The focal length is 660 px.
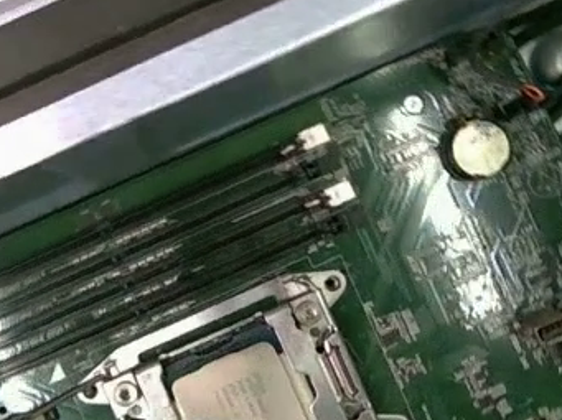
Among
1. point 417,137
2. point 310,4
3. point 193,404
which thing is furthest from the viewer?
point 417,137

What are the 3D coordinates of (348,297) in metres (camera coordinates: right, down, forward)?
(0.023, 0.031, 0.239)

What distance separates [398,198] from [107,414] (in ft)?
0.421

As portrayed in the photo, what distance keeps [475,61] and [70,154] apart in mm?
193

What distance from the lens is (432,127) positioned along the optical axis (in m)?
0.243

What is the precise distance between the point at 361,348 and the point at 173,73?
0.570 ft

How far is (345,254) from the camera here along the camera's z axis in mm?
238

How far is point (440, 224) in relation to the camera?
24.3 centimetres

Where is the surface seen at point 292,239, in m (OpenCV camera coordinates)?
(0.004, 0.010, 0.232)

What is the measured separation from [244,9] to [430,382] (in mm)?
188

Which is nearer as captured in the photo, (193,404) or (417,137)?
(193,404)

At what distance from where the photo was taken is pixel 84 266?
225 mm

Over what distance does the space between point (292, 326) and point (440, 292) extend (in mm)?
55

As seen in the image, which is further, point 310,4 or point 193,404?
point 193,404

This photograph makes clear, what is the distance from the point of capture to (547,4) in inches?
10.46

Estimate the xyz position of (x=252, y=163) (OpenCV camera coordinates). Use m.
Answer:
(-0.010, -0.016, 0.231)

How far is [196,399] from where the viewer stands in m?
0.222

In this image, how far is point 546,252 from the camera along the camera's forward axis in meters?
0.248

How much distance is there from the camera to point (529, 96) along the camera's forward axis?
235 millimetres

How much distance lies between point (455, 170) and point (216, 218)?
3.42 inches

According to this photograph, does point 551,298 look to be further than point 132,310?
Yes

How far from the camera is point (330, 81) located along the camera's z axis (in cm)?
23.1

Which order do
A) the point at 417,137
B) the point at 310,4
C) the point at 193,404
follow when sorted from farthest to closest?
1. the point at 417,137
2. the point at 193,404
3. the point at 310,4
